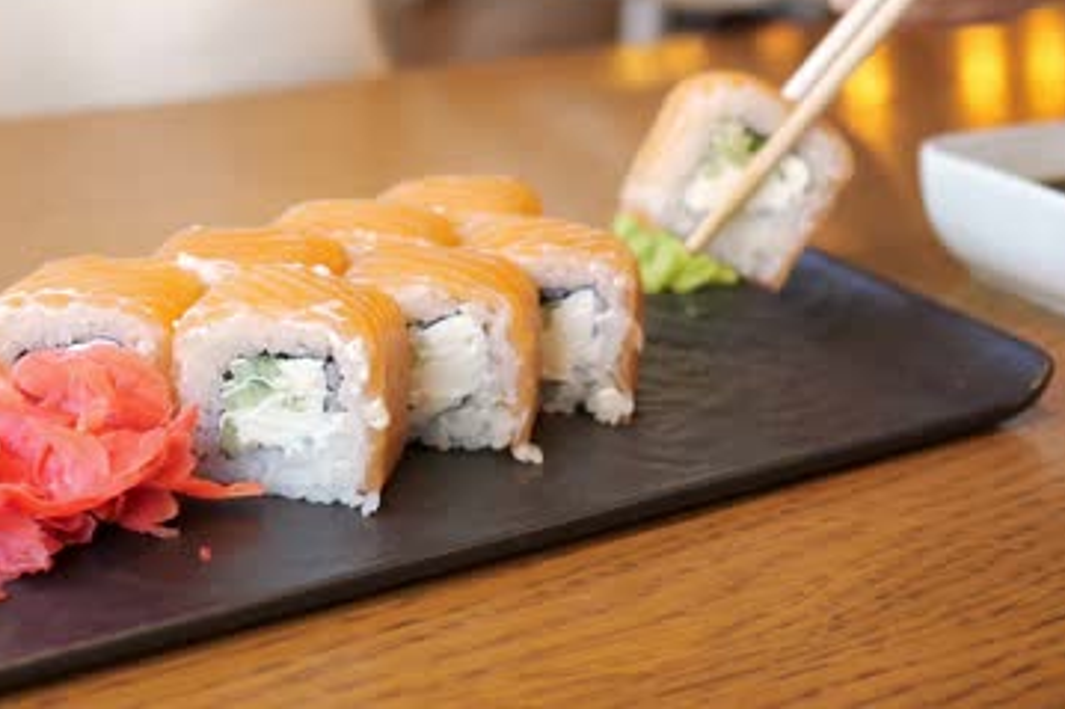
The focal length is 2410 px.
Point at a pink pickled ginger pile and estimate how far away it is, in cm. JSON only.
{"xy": [28, 473], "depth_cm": 41.3}
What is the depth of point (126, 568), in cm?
40.8
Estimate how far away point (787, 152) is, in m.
0.529
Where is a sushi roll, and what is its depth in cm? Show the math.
Position in the image: (298, 384)
Edge pixels: (209, 292), (384, 485)
Size in the image = sqrt((384 - 209)^2 + (485 - 292)^2) = 261 px
Physical size ≈ 4.7 cm
Depth = focal length * physical size / size in the image = 2410 * 4.7 / 261 = 43.4 cm
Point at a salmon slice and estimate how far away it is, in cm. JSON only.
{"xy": [87, 307], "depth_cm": 43.5}
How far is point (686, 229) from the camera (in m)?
0.532
